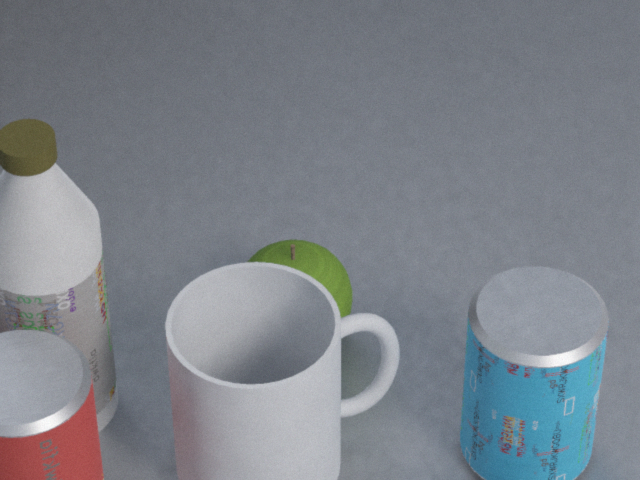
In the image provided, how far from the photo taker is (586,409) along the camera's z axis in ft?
3.638

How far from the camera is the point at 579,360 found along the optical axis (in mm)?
1073

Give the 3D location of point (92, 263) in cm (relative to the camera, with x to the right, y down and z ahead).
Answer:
(-12.0, 1.2, 109.6)

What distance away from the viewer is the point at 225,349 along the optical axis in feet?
3.786

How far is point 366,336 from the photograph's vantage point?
1.231m

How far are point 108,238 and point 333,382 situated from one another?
0.848ft

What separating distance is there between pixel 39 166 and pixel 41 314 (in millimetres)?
90

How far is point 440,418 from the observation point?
1184 millimetres

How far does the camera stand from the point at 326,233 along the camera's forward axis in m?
1.295

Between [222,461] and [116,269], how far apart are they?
21.6cm

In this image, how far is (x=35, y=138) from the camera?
1054mm

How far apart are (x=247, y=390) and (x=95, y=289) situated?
0.113 m

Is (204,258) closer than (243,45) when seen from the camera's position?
Yes

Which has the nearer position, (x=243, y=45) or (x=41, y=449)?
(x=41, y=449)

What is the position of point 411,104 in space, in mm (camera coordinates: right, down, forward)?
(61, -90, 1385)

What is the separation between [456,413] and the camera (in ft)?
3.894

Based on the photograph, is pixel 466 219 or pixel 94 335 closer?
pixel 94 335
